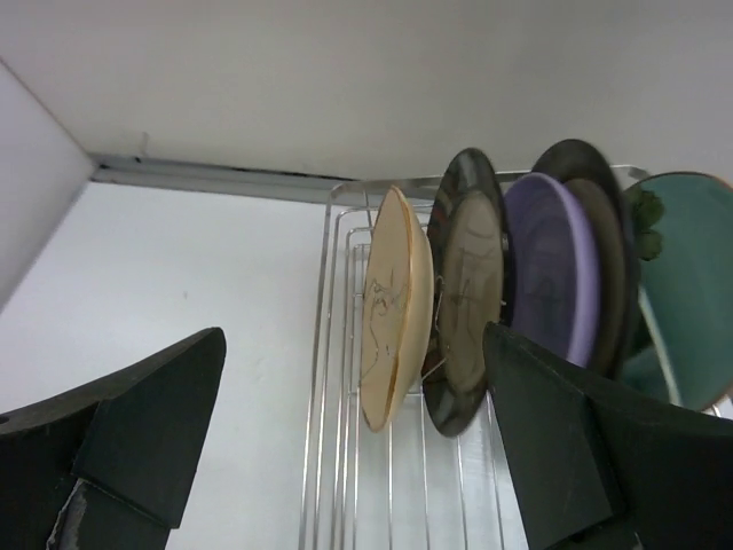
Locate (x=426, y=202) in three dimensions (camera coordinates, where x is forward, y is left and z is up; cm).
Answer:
(57.4, -7.3, 9.6)

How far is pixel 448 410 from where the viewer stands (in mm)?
350

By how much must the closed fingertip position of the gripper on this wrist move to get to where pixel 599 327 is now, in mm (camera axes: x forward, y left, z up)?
(129, -148, -11)

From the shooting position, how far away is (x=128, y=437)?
0.091 m

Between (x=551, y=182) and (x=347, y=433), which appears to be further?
(x=347, y=433)

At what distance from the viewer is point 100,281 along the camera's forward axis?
0.570 metres

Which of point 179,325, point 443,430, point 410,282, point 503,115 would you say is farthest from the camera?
point 179,325

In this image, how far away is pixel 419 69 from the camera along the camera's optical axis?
44.9 centimetres

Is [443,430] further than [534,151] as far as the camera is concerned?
No

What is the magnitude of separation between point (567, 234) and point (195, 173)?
0.534 meters

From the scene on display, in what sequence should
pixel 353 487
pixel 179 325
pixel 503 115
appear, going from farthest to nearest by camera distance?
pixel 179 325
pixel 503 115
pixel 353 487

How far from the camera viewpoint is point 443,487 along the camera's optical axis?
1.313ft

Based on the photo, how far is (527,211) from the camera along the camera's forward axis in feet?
1.196

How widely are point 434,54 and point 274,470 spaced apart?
1.394 ft

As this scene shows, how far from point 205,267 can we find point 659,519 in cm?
55.7

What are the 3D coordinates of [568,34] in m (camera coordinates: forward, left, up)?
(0.391, -0.174, 0.212)

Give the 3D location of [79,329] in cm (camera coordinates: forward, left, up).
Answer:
(53.6, 34.6, -6.1)

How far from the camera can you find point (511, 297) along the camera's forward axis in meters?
0.279

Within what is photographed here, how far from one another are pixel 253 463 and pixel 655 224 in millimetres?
400

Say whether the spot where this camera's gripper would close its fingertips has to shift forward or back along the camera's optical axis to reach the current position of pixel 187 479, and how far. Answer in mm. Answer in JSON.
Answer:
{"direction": "back", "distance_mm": 30}

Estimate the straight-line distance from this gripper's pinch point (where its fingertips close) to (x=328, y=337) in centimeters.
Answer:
34.2

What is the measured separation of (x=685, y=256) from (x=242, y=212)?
492mm

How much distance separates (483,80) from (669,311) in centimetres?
27.7

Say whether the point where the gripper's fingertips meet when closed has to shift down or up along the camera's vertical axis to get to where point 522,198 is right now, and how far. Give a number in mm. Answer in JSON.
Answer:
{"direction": "up", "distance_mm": 86}

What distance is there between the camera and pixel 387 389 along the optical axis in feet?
1.046

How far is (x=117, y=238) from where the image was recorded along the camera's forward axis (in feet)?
1.983

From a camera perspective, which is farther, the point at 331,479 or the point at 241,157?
the point at 241,157
